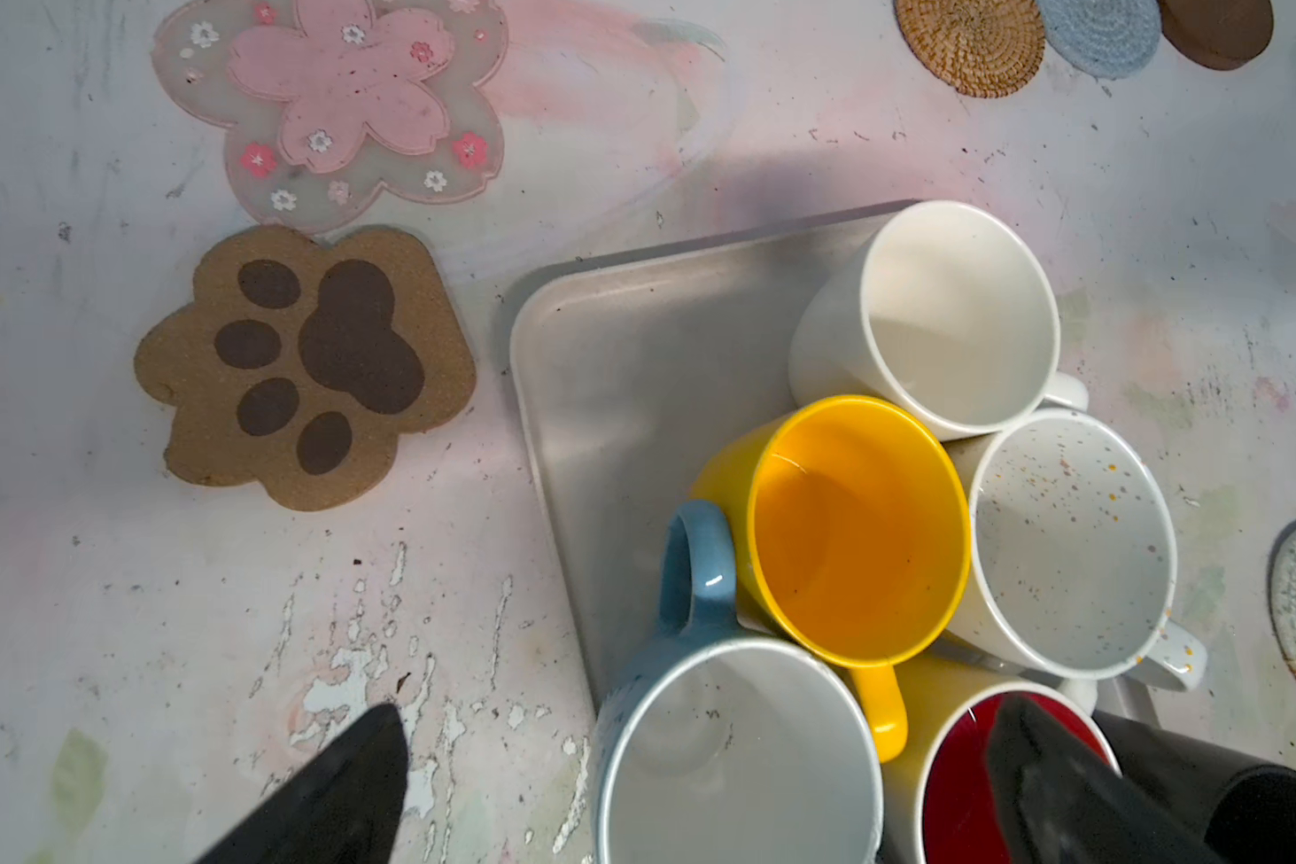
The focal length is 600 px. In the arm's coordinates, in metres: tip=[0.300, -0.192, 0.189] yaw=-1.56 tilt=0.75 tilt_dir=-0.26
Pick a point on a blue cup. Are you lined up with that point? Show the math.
Blue cup: pixel (714, 703)
Going straight down, the gripper lands at: (590, 605)
Offset right in the picture ≈ 0.054 m
Offset up in the picture ≈ -0.039 m
Picture right, in the arm's axes = (cos(yaw), sin(yaw)) = (cos(-1.56), sin(-1.56)) = (0.011, -1.000)
Picture up, in the arm's axes = (-sin(yaw), cos(yaw)) = (1.000, 0.011)
Move = offset right × picture right + offset up × picture up = 0.054 × (0.011, -1.000) + (-0.039) × (1.000, 0.011) = (-0.038, -0.054) m
Goal = tip + move = (0.300, -0.192) + (-0.038, -0.054) = (0.262, -0.246) m
Length of the move = √((-0.038)² + (-0.054)²) = 0.066 m
Lined up (within 0.02 m)? 0.066 ≥ 0.02, so no
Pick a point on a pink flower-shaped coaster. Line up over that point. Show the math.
Pink flower-shaped coaster: pixel (337, 64)
Going straight down, the gripper lands at: (590, 605)
Offset right in the picture ≈ -0.130 m
Offset up in the picture ≈ 0.232 m
Picture right, in the arm's axes = (cos(yaw), sin(yaw)) = (cos(-1.56), sin(-1.56)) = (0.011, -1.000)
Picture up, in the arm's axes = (-sin(yaw), cos(yaw)) = (1.000, 0.011)
Move = offset right × picture right + offset up × picture up = -0.130 × (0.011, -1.000) + 0.232 × (1.000, 0.011) = (0.231, 0.133) m
Goal = tip + move = (0.300, -0.192) + (0.231, 0.133) = (0.531, -0.059) m
Length of the move = √(0.231² + 0.133²) = 0.267 m
Lined up before the move (within 0.02 m)? 0.267 ≥ 0.02, so no
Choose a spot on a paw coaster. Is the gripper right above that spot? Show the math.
Paw coaster: pixel (313, 356)
Going straight down, the gripper lands at: (590, 605)
Offset right in the picture ≈ -0.123 m
Offset up in the picture ≈ 0.097 m
Picture right, in the arm's axes = (cos(yaw), sin(yaw)) = (cos(-1.56), sin(-1.56)) = (0.011, -1.000)
Picture up, in the arm's axes = (-sin(yaw), cos(yaw)) = (1.000, 0.011)
Move = offset right × picture right + offset up × picture up = -0.123 × (0.011, -1.000) + 0.097 × (1.000, 0.011) = (0.096, 0.124) m
Goal = tip + move = (0.300, -0.192) + (0.096, 0.124) = (0.396, -0.068) m
Length of the move = √(0.096² + 0.124²) = 0.157 m
Lined up (within 0.02 m)? 0.157 ≥ 0.02, so no
